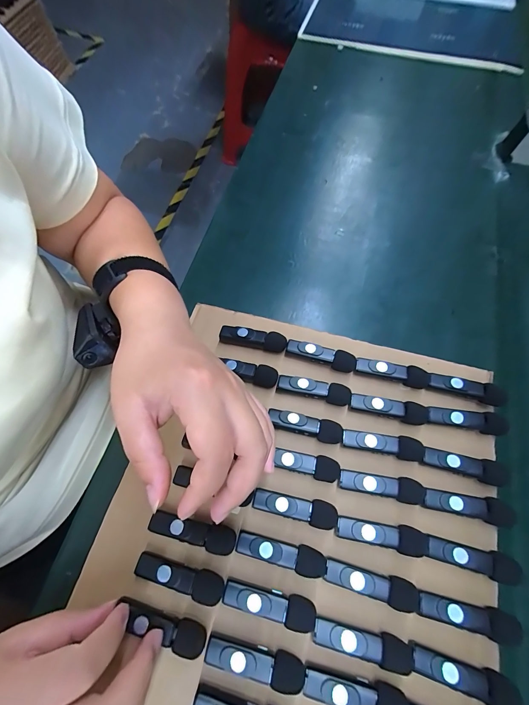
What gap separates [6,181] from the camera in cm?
18.3

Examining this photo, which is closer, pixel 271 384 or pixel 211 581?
pixel 211 581

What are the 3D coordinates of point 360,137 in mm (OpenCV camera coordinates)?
(151, -336, 478)

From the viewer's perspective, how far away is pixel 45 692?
0.512 feet

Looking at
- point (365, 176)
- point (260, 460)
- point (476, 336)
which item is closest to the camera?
point (260, 460)

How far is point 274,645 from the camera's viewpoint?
21.0 cm

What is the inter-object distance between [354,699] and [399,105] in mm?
700

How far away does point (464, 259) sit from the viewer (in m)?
0.367

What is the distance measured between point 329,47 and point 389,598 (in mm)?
808

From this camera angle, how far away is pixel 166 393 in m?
0.166

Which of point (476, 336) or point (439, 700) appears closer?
point (439, 700)

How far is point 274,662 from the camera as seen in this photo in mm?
201

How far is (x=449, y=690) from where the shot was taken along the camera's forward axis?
7.69 inches

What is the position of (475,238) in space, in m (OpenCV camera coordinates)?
(0.263, -0.142, 0.381)

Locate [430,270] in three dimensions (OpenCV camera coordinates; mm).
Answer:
(198, -97, 365)

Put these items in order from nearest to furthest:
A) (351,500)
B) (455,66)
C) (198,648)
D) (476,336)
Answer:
1. (198,648)
2. (351,500)
3. (476,336)
4. (455,66)

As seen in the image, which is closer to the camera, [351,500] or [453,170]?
[351,500]

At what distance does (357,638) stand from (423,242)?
0.395 m

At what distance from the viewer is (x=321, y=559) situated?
0.223 meters

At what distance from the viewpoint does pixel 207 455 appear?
6.17 inches

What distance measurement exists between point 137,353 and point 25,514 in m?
0.244

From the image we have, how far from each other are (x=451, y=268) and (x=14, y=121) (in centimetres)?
41.6

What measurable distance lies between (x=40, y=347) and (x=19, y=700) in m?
0.190
